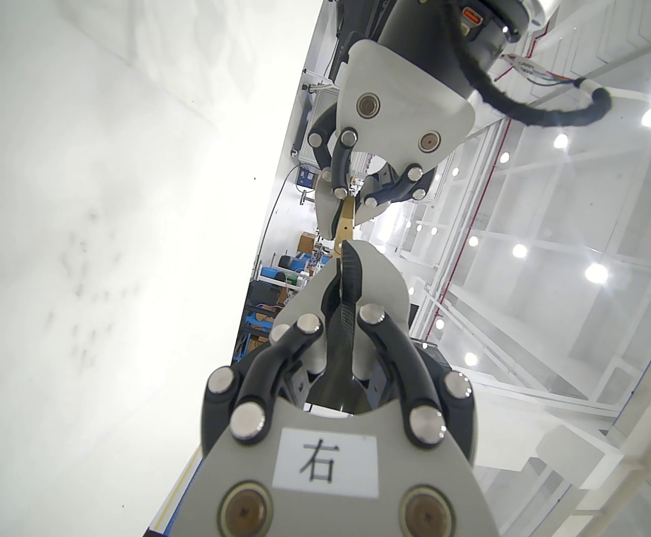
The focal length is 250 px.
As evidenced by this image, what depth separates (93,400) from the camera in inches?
6.74

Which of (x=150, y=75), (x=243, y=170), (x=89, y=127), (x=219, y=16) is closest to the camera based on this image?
(x=89, y=127)

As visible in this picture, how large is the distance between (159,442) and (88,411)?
0.587 ft

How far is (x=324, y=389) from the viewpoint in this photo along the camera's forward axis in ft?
8.161

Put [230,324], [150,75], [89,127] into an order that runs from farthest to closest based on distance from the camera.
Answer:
[230,324] → [150,75] → [89,127]

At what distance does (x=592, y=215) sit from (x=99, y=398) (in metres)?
6.868

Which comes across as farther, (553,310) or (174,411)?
(553,310)

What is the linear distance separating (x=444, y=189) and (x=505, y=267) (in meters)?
3.313

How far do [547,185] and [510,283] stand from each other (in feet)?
8.147

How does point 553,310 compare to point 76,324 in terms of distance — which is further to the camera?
point 553,310

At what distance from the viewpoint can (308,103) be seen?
10.185 feet

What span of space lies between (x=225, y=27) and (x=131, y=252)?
7.85 inches

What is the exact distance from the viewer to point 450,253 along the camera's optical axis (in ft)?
23.438

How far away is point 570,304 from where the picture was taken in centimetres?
418.3

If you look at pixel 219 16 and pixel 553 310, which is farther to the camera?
pixel 553 310

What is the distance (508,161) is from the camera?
6.708 m

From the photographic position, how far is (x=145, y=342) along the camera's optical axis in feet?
0.713

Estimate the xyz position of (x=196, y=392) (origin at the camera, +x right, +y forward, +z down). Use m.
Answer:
(-0.207, 0.376, 0.214)

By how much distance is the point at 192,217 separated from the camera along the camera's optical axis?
0.773 ft

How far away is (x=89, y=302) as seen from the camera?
150mm

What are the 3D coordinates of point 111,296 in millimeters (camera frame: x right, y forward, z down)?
(-154, 165, 27)

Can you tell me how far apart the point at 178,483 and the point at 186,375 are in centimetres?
27.6

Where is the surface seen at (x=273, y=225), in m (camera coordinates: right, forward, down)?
(-0.716, 3.326, -0.454)
